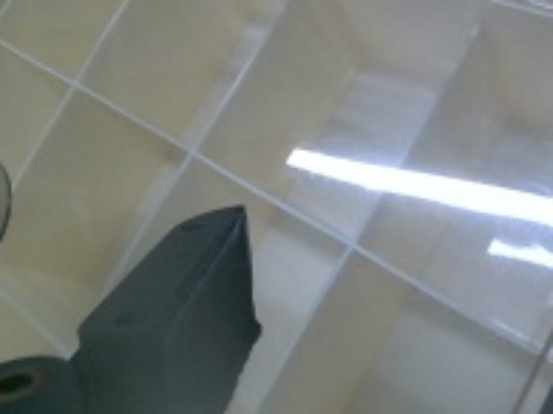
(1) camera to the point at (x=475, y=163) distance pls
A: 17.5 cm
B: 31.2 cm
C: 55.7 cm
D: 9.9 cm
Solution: A
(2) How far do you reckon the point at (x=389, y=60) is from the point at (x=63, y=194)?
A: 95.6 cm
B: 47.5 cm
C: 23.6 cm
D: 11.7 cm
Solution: D
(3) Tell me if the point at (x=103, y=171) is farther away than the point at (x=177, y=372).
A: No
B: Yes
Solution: B
